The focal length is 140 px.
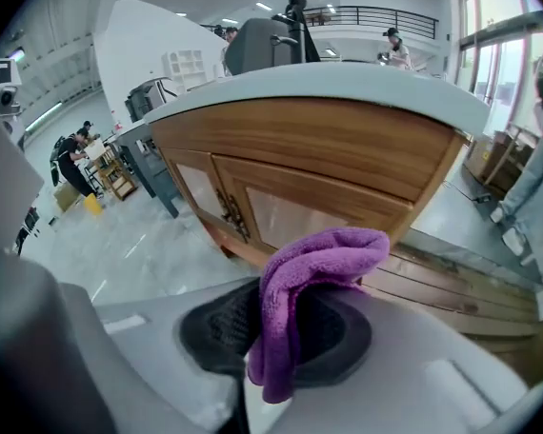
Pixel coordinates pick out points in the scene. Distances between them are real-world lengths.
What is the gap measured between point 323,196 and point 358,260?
104 millimetres

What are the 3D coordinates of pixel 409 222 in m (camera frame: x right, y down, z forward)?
(0.140, 0.008, 0.111)

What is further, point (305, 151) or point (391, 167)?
point (305, 151)

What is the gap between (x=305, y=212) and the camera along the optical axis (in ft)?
0.638

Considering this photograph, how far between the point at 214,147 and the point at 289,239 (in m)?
0.209

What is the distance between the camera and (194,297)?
2.70 inches

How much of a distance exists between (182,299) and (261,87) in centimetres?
17.0

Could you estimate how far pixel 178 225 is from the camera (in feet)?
3.572

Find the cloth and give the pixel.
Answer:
[317, 269]

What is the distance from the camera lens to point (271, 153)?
0.155 meters

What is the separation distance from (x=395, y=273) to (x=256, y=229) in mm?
607

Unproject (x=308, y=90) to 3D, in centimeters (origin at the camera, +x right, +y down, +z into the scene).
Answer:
(2.8, -10.0, 8.7)

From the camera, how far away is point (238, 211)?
12.02 inches

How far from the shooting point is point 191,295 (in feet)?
0.230

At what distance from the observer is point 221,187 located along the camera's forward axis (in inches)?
10.86

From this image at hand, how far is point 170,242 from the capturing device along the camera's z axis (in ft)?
3.212

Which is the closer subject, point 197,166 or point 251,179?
point 251,179
